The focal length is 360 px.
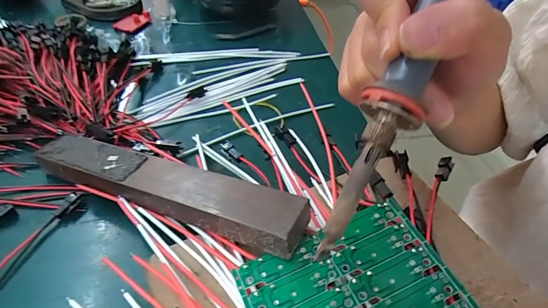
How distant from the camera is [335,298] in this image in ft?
0.524

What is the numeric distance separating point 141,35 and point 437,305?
36.9 centimetres

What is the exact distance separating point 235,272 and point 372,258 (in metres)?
0.066

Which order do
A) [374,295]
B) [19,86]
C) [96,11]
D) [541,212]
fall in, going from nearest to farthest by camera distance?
1. [374,295]
2. [541,212]
3. [19,86]
4. [96,11]

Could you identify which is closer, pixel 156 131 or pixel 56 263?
pixel 56 263

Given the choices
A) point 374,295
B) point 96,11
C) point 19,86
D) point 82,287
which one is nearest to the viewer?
point 374,295

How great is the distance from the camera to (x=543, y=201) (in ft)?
0.787

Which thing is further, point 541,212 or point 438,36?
point 541,212

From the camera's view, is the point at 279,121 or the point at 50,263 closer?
the point at 50,263

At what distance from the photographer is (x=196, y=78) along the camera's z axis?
33.3 cm

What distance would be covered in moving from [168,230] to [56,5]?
1.253ft

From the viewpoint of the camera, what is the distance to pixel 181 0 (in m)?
0.443

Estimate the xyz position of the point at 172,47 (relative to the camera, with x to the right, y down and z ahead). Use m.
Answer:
(-0.104, -0.110, 0.367)

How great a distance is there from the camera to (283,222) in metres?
0.168

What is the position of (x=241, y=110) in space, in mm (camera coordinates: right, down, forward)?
(-28, -37, 306)

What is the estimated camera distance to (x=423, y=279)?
163 millimetres

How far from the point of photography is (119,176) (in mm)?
208

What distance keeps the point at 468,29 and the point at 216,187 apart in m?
0.135

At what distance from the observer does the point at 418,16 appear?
0.460 ft

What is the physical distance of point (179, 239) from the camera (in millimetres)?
194

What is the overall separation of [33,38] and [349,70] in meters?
0.294

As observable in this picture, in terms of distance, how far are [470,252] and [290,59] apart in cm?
24.0

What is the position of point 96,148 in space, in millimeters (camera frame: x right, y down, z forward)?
(-116, -4, 234)
